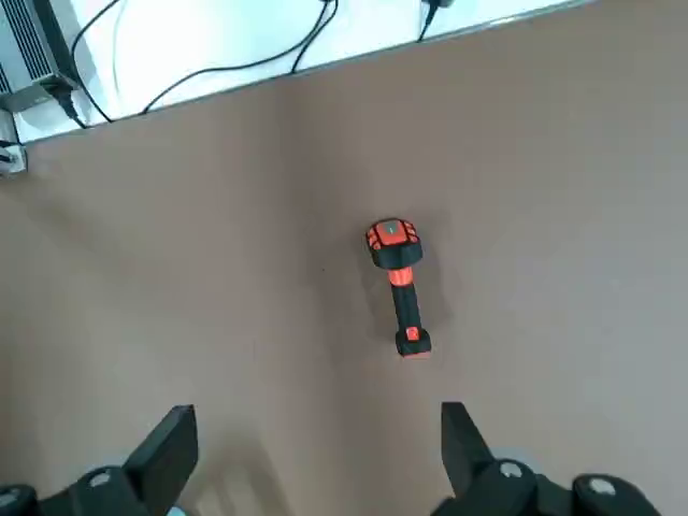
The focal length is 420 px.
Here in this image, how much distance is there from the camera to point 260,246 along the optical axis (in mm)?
639

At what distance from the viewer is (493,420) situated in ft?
2.09

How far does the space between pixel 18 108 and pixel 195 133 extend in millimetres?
279

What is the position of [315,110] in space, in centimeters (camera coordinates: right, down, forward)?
(-4.5, -22.6, 62.6)

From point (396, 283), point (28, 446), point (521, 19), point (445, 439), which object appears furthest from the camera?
point (28, 446)

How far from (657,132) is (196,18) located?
2.336 ft

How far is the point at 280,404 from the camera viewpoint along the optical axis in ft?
2.13

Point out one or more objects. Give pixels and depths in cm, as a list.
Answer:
- barcode scanner [407,302]: 56.8 cm

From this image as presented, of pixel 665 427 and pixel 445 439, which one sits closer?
pixel 445 439

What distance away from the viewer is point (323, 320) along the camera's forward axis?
640 millimetres

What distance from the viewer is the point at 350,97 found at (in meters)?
0.62

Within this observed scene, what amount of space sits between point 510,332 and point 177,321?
1.681 ft

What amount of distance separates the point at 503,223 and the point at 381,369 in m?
0.29

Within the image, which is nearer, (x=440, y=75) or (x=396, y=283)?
(x=396, y=283)

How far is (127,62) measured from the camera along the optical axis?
0.64 meters

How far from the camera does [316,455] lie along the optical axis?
2.133 feet

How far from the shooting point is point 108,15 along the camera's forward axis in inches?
25.06

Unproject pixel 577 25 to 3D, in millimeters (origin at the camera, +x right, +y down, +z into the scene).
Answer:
(341, -345, 606)
